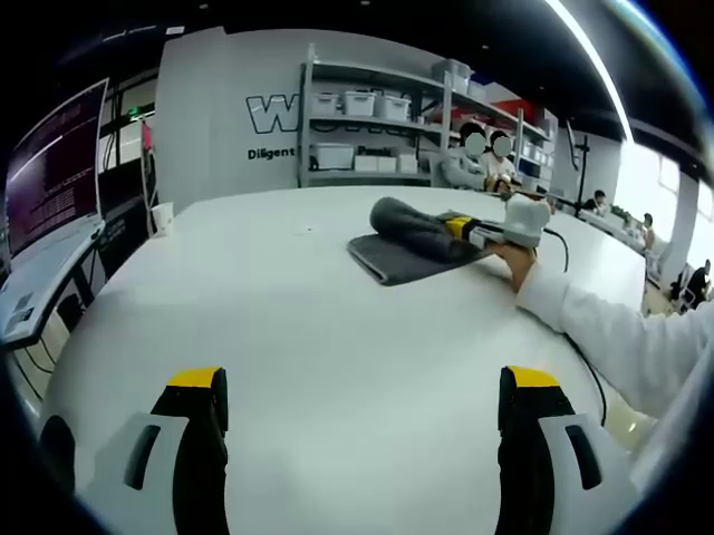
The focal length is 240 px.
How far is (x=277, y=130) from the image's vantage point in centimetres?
218.4

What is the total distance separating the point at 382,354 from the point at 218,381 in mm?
167

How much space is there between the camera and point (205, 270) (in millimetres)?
352

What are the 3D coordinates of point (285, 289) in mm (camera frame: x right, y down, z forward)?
(-106, 31, 319)

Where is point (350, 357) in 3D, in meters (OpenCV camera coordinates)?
(-0.009, 0.088, 0.219)

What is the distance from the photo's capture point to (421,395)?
180 mm

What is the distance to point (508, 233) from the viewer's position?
307 mm

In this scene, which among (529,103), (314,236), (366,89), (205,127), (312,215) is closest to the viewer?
(314,236)

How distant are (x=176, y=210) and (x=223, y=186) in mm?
638

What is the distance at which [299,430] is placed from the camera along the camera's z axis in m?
0.146

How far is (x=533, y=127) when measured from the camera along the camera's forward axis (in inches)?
102.65

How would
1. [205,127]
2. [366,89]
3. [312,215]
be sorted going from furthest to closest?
[366,89] > [205,127] > [312,215]

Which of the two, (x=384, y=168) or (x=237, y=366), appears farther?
(x=384, y=168)

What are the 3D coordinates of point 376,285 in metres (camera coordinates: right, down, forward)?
(0.023, 0.027, 0.337)

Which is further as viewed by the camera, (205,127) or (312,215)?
(205,127)

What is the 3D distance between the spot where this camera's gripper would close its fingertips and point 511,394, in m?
0.083

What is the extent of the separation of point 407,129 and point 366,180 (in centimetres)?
89.1

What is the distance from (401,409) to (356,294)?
172 millimetres

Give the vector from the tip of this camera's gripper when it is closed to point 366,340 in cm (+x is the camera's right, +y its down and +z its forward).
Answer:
(0.9, 2.7, 11.6)

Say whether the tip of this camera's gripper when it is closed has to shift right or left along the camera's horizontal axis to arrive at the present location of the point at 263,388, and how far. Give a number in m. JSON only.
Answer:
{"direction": "left", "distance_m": 0.083}

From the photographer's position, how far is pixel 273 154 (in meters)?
2.301

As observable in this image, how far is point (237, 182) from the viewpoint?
2.281 metres

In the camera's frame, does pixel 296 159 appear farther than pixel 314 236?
Yes

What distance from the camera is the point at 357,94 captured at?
5.664 feet

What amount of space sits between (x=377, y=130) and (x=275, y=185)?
139.9 centimetres

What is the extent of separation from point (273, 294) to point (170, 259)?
303 millimetres

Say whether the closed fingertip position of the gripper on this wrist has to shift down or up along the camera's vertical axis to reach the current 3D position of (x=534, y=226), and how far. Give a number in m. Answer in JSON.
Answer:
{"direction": "up", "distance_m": 0.108}
